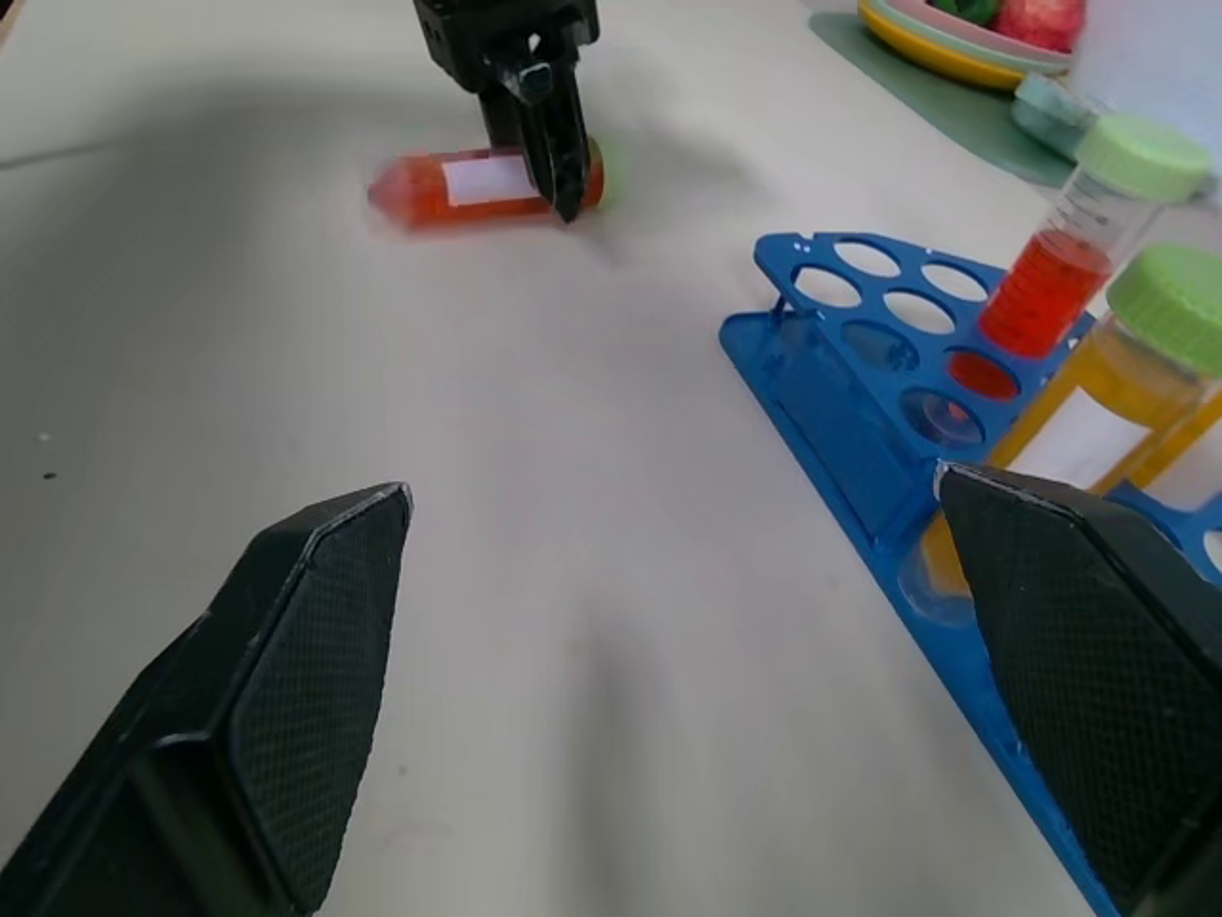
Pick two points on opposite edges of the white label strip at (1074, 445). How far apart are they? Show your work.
True size ≈ 1.8 cm
Opposite edges: (1048, 423), (1107, 474)
Size in pixels = √((1107 − 1048)² + (474 − 423)²) = 78 px
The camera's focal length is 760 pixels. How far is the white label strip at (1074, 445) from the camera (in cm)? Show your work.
Depth = focal length × true size ÷ size in pixels = 760 × 1.8 ÷ 78 = 17.5 cm
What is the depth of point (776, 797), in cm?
18.0
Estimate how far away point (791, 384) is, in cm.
26.7
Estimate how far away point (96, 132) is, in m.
0.315
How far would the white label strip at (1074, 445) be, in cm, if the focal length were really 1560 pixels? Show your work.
Depth = focal length × true size ÷ size in pixels = 1560 × 1.8 ÷ 78 = 36.0 cm
